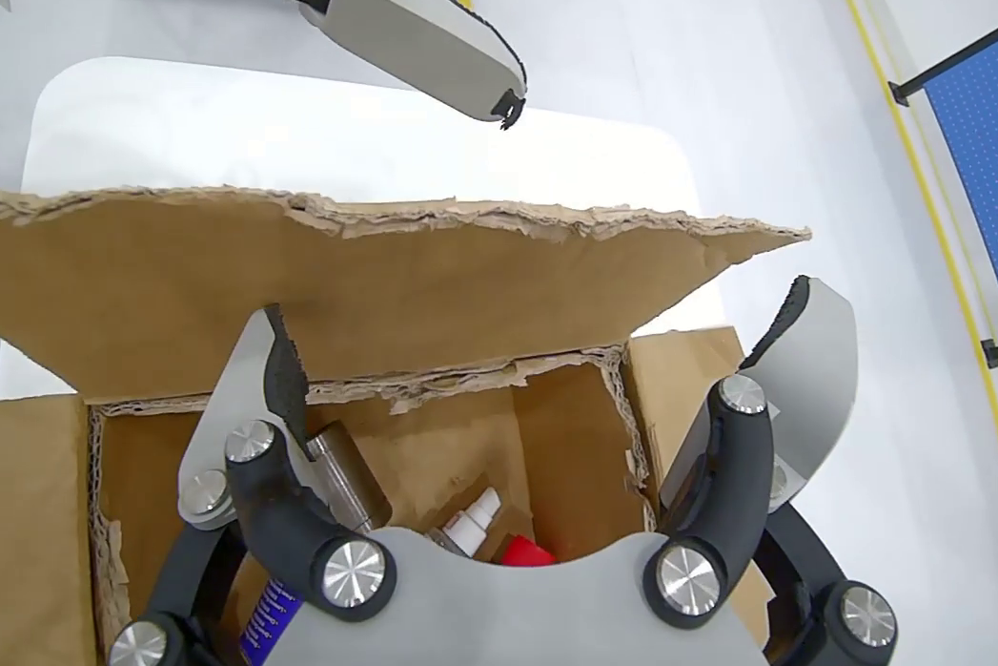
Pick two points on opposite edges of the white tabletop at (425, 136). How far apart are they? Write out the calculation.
True span ≈ 55.4 cm
Edges: (32, 125), (676, 144)
Apparent span = √((676 − 32)² + (144 − 125)²) = 644 px
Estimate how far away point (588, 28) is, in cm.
154.4
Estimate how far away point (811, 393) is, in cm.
8.2
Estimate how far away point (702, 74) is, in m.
1.714
